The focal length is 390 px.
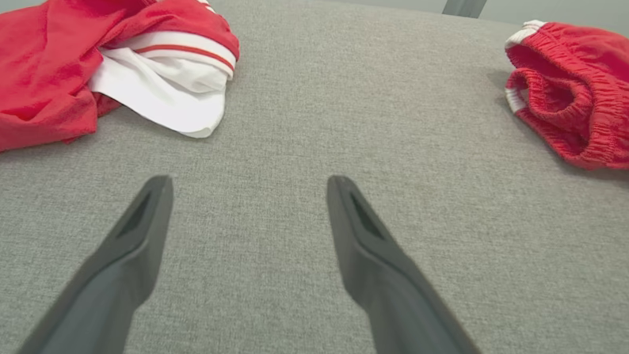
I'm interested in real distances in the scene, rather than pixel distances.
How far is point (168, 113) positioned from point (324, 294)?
0.147 m

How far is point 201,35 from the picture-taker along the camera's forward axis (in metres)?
0.251

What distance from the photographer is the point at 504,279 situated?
0.744 feet

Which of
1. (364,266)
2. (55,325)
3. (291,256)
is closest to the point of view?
(55,325)

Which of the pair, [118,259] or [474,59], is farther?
[474,59]

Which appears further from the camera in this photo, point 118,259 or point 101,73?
point 101,73

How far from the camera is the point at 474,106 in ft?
1.063

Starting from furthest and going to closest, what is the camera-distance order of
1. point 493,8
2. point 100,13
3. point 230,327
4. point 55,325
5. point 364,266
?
point 493,8 > point 100,13 > point 230,327 > point 364,266 > point 55,325

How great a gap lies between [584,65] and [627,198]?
0.091 m

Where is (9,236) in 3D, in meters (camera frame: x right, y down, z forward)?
(-0.160, 0.032, 0.178)

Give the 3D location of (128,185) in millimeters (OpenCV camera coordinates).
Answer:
(-108, 5, 212)

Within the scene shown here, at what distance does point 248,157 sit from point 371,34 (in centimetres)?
21.7

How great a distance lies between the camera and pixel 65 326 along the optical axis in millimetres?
58

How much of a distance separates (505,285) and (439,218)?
4.7 centimetres

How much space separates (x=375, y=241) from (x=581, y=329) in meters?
0.191

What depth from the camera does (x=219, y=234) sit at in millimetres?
206

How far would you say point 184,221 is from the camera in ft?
0.676

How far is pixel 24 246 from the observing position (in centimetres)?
17.7

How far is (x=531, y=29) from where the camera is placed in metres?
0.296

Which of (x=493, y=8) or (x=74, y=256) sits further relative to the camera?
(x=493, y=8)

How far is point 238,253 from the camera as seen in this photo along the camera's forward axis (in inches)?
7.93

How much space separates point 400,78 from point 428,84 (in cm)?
2.2

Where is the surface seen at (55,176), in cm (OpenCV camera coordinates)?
(-15.3, 0.0, 20.6)
